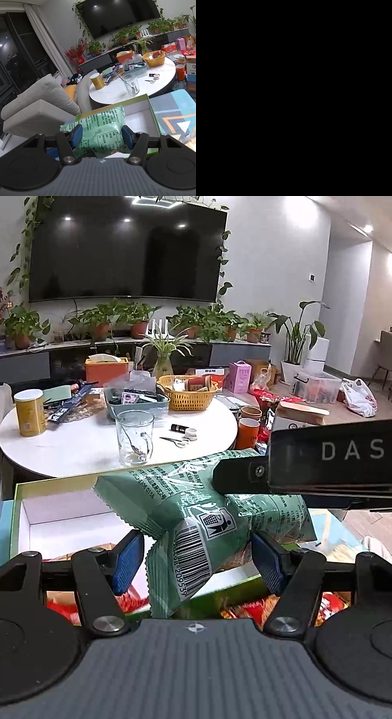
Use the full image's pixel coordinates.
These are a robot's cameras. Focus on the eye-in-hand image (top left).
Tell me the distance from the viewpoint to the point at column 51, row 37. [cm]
~204.0 cm
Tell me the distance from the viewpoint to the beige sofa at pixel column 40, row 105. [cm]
~48.2 cm
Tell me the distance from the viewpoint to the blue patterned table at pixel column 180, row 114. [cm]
~27.8 cm
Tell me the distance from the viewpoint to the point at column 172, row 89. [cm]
~62.5 cm
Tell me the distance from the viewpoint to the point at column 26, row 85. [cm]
~152.3 cm
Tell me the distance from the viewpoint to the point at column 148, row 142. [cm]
~8.3 cm
